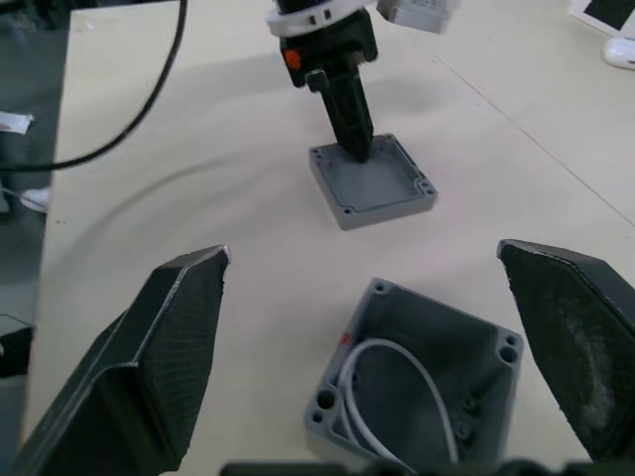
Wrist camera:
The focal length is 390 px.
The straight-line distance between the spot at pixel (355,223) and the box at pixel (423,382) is 10.7 cm.
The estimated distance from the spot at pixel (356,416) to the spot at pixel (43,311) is 18.2 cm.
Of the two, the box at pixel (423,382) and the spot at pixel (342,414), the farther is the box at pixel (423,382).
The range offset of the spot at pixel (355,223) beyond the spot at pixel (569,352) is 18.4 cm.
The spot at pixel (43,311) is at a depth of 21.5 cm.
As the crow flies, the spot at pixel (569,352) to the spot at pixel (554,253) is 2.0 cm.
